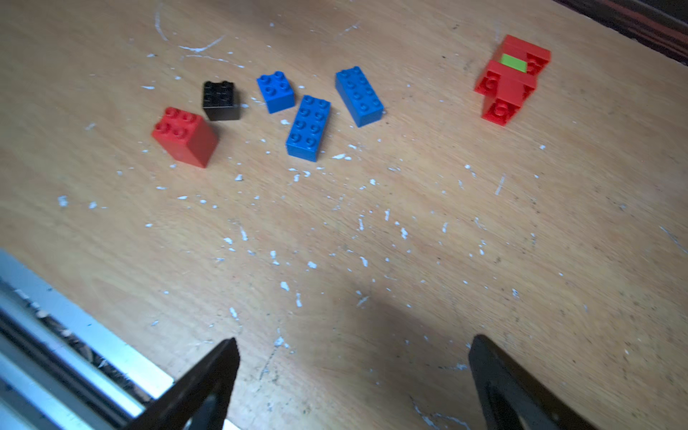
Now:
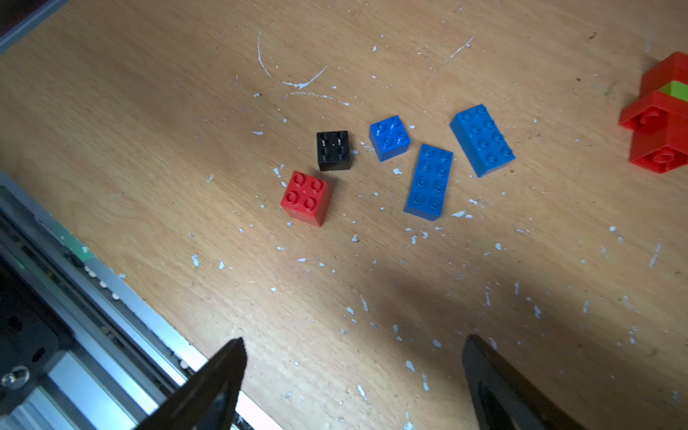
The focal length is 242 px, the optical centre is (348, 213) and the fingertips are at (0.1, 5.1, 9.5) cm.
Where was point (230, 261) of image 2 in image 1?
[103, 201]
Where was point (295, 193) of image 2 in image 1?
[166, 124]
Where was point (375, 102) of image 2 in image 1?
[268, 66]
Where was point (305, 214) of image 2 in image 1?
[177, 144]
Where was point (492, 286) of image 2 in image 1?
[365, 214]
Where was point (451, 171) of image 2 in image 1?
[332, 120]
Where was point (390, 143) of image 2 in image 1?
[272, 92]
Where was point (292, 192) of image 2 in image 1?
[164, 124]
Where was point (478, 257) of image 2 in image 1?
[354, 190]
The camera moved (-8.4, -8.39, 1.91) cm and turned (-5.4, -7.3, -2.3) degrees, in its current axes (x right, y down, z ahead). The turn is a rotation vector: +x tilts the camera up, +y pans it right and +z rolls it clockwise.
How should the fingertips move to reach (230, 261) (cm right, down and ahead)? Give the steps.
Match in image 1: (103, 201)
Lens distortion: small
Corrected for the turn = (103, 201) rotated by (5.4, 7.3, 2.3) degrees = (158, 172)
Parallax in y = 172 − 261 = -89 px
Pixels from centre = 172 − 213 = -41 px
Depth = (focal length × move down − pixels from centre × move ahead) / parallax = (242 × (-8.39) − (-41) × 1.91) / (-89) = (-2030.38 − (-78.31)) / (-89) = -1952.07 / (-89) = 21.9 cm
Right of the camera ≈ -10.7 cm
Down from the camera ≈ 4.1 cm
From the fingertips = (right, down, depth) − fingertips = (-10.7, 4.1, 21.9) − (0.1, 5.1, 9.5) = (-10.8, -1.0, 12.4) cm
Between the fingers? no
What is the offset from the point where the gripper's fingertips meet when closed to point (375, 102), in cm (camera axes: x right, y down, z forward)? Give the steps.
Match in image 1: (268, 66)
Lens distortion: small
Corrected for the turn = (268, 66) rotated by (5.4, 7.3, 2.3) degrees = (304, 36)
Parallax in x = 304 − 375 = -71 px
Pixels from centre = 304 − 348 = -44 px
Depth = (focal length × move right − pixels from centre × move ahead) / parallax = (242 × (-8.4) − (-44) × 1.91) / (-71) = (-2032.8 − (-84.04)) / (-71) = -1948.76 / (-71) = 27.4 cm
Right of the camera ≈ 3.1 cm
Down from the camera ≈ -11.8 cm
From the fingertips = (right, down, depth) − fingertips = (3.1, -11.8, 27.4) − (0.1, 5.1, 9.5) = (3.0, -16.9, 17.9) cm
Between the fingers? no
